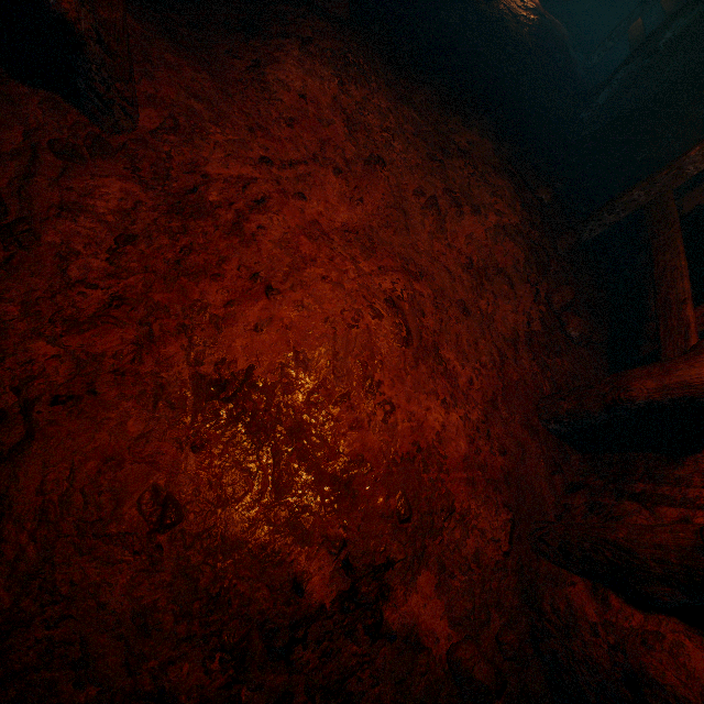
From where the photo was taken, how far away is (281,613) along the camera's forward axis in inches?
67.8

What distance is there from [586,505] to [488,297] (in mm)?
1952

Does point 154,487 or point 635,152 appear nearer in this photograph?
point 154,487

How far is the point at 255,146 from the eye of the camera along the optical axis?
291cm

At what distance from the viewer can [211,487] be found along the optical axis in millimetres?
1799

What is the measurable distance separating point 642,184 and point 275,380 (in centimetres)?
428

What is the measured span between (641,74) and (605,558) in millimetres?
7298

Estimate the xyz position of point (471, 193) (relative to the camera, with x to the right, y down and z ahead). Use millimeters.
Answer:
(1291, -1720, 3809)

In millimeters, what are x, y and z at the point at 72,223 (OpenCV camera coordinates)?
(-1679, -769, 2111)

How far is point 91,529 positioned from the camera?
150 centimetres

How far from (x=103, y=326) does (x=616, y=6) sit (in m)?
13.6

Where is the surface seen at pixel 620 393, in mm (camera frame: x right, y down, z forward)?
(1888, 290, 2471)

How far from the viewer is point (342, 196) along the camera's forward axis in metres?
3.17

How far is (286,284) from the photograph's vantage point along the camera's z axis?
237 centimetres

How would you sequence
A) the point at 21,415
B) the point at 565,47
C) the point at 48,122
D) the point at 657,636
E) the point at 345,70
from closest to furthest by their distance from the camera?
the point at 21,415 → the point at 657,636 → the point at 48,122 → the point at 345,70 → the point at 565,47

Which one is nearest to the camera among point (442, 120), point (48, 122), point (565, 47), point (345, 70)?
point (48, 122)

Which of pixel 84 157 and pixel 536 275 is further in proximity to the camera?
pixel 536 275

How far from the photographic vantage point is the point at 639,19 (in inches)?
265

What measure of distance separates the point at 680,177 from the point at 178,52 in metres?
4.74

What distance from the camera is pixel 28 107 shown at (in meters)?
2.21

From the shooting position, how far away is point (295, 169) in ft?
9.93

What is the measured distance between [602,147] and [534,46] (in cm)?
336
